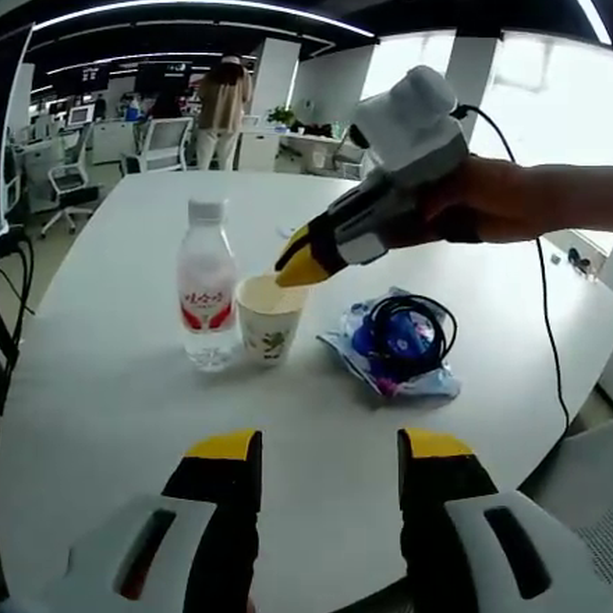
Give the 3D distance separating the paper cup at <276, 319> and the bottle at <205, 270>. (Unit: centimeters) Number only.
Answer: 8.0
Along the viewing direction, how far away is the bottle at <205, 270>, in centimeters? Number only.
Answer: 21.5
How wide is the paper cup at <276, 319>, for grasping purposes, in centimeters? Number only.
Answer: 5.8
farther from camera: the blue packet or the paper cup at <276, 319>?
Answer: blue packet
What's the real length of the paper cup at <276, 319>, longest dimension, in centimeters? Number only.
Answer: 8.3
